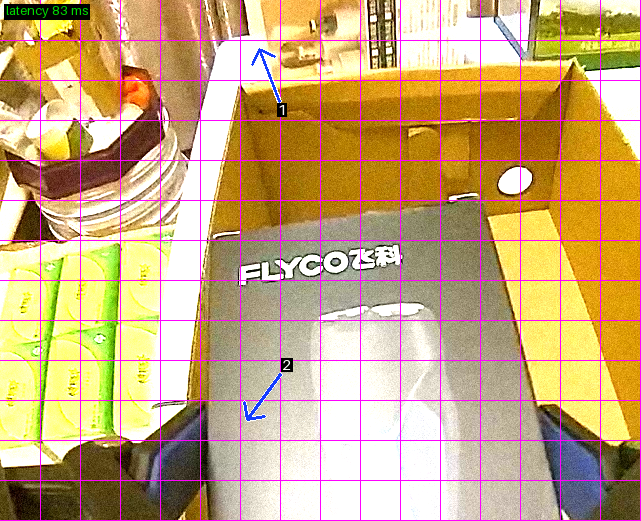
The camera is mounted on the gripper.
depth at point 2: 0.135 m
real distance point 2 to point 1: 0.450 m
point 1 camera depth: 0.525 m
